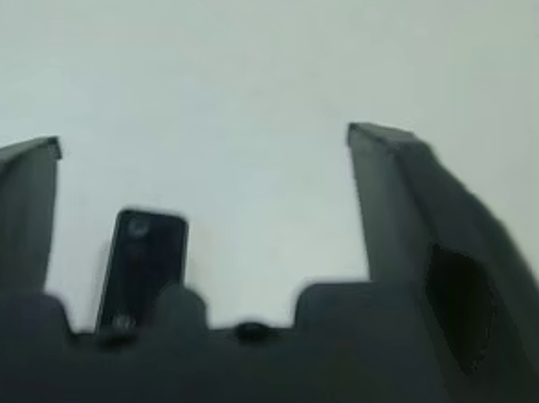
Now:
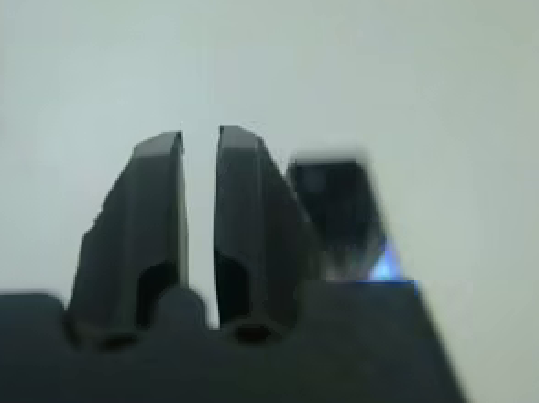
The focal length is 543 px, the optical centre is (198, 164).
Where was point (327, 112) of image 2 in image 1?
[207, 171]
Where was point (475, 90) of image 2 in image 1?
[327, 151]
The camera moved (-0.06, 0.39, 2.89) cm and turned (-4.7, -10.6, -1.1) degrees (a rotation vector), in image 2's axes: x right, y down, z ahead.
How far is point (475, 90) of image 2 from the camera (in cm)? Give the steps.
Match in image 1: (327, 151)
Lens distortion: small
Without the rotation = (327, 151) rotated by (4.7, 10.6, 1.1) degrees = (441, 107)
Disparity in x = 441 − 475 = -34 px
Pixels from centre = 441 − 198 = 243 px
Depth = (focal length × move right − pixels from centre × move ahead) / disparity = (543 × (-0.06) − 243 × 2.89) / (-34) = (-32.58 − 702.27) / (-34) = -734.85 / (-34) = 21.6 cm
